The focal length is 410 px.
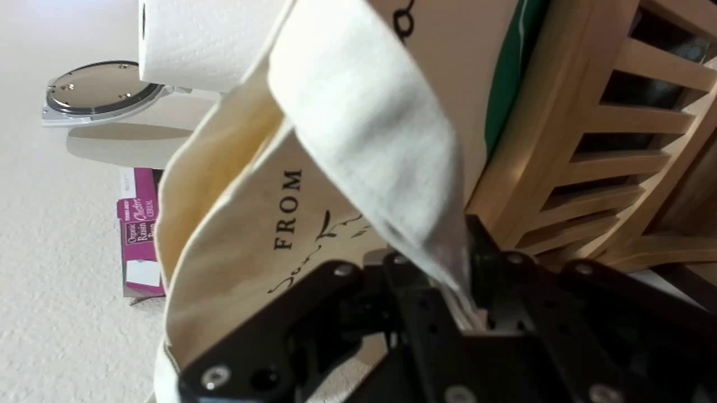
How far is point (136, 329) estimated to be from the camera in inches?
17.16

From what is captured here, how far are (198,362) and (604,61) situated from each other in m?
0.276

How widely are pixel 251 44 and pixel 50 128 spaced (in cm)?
50.5

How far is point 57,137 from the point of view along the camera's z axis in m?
0.722

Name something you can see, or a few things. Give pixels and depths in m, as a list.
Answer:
- paper roll (195,44): 0.456 m

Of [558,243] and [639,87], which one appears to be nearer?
[639,87]

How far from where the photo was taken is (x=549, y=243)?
0.402 metres

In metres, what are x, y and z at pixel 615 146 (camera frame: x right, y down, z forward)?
(0.235, -0.052, 0.379)

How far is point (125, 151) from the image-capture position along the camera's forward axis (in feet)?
2.421

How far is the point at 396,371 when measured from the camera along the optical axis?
0.279ft

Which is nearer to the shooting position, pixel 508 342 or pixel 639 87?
pixel 508 342

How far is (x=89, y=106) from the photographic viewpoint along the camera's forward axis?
0.701m

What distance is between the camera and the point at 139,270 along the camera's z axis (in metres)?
0.452

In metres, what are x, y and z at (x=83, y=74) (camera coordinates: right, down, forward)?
(-0.516, -0.237, 0.763)

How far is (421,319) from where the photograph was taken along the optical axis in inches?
3.60

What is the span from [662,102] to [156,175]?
606 mm

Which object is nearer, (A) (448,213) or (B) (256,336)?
(B) (256,336)

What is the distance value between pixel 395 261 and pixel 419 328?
3.9 cm
